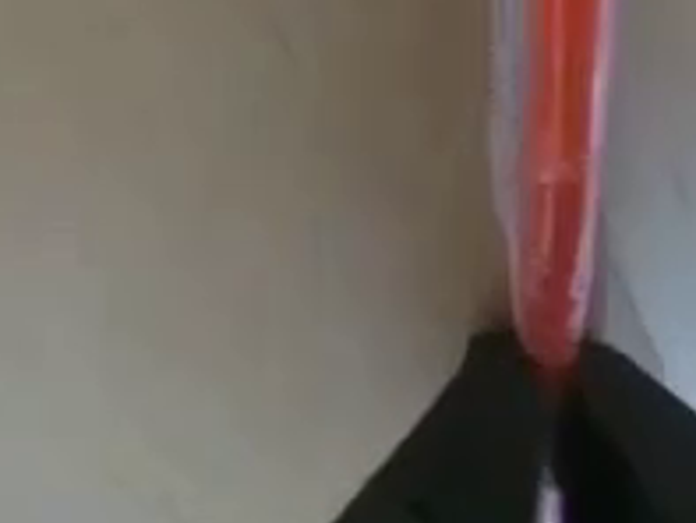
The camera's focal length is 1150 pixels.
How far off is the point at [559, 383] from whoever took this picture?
9.7 centimetres

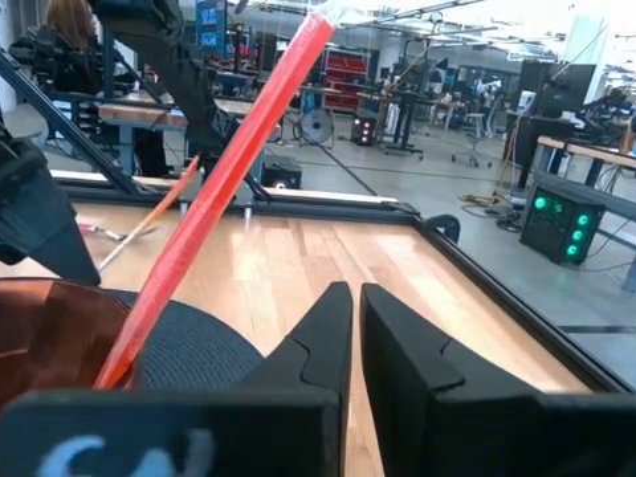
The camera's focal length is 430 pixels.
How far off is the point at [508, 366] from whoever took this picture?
42.7 centimetres

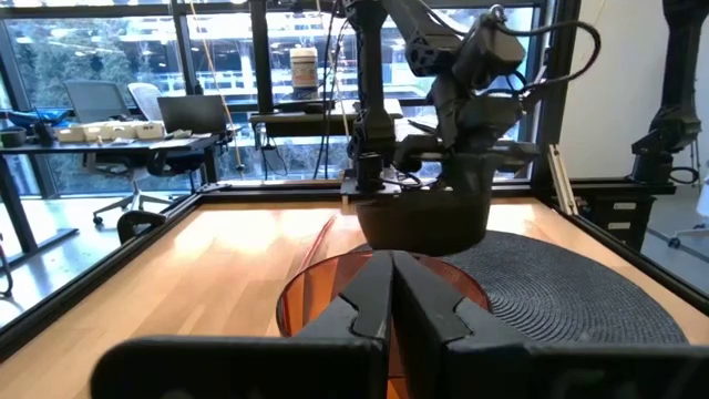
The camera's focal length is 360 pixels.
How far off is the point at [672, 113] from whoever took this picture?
68.5 centimetres

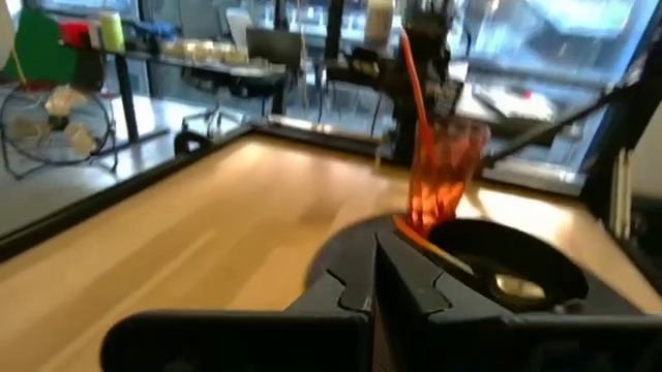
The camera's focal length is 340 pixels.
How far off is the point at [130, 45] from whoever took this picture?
241.6 centimetres

